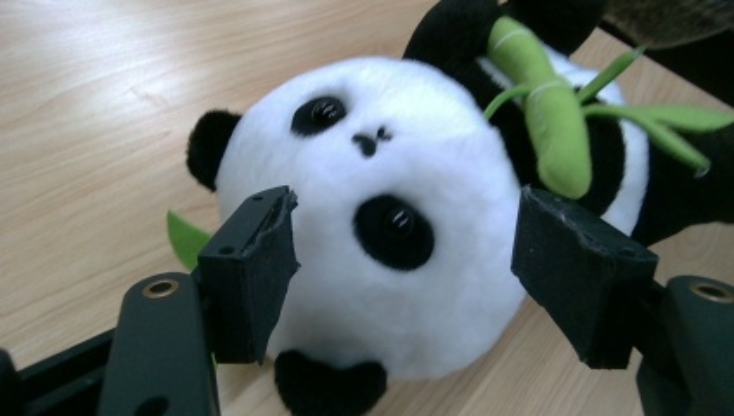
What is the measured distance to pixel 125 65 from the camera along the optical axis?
0.860 ft

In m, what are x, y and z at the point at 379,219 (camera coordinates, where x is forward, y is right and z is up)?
(0.136, 0.005, -0.004)

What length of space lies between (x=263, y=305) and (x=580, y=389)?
19.7cm

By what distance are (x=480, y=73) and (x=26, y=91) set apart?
0.886 feet

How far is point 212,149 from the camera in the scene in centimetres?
16.4

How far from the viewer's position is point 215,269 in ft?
0.214

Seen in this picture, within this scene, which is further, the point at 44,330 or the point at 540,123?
the point at 44,330

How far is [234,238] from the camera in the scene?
0.071 metres

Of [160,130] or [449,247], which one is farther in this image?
[160,130]

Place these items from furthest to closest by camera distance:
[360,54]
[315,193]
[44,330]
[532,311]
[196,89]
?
[360,54], [196,89], [532,311], [44,330], [315,193]

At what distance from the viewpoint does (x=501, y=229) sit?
0.140 metres

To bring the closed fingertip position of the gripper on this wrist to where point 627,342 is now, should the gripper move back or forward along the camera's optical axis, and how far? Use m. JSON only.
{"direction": "back", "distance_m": 0.047}

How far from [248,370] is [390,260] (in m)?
0.088

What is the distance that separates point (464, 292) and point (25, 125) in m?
0.261

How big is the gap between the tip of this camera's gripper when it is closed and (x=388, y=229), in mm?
26

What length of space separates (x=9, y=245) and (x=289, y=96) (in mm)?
155

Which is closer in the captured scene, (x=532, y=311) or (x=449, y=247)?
(x=449, y=247)

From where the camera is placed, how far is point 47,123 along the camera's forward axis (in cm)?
22.1

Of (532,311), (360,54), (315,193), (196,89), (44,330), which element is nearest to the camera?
(315,193)

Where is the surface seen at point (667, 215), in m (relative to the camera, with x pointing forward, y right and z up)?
(0.181, 0.146, -0.004)

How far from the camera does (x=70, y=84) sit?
0.243m

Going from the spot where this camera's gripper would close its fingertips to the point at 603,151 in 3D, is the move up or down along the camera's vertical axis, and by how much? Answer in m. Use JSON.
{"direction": "up", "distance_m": 0.025}

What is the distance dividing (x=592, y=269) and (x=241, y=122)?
0.466 feet

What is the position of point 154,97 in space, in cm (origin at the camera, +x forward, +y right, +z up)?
(25.0, -14.2, 7.4)

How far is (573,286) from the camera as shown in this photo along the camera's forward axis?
0.231 feet

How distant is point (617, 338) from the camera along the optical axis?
0.065 meters

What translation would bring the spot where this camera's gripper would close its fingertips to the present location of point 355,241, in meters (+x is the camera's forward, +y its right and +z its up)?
(0.024, -0.014, -0.010)
